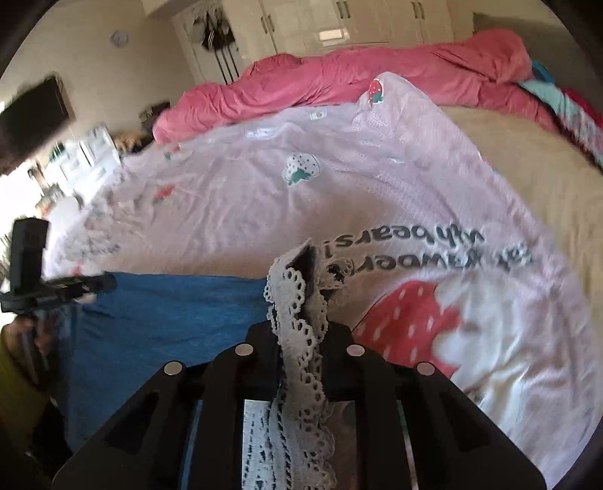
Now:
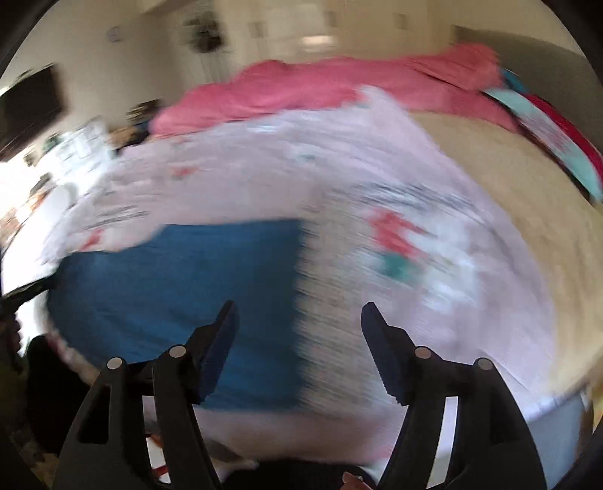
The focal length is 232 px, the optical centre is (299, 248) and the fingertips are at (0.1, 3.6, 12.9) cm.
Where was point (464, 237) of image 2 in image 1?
[519, 329]
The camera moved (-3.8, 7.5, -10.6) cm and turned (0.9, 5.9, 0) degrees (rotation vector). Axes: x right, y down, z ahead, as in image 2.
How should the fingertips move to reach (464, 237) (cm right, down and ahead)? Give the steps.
Same point in image 1: (519, 329)
Lens distortion: too large to triangulate
Depth ≈ 22.1 cm
Right of the camera ≈ 19.3 cm
Down from the camera ≈ -1.3 cm
Offset = (right, down, depth) - fingertips = (19.3, -1.3, 22.1) - (0.1, 3.6, 12.9) = (19.2, -4.9, 9.2) cm
Between the fingers? no
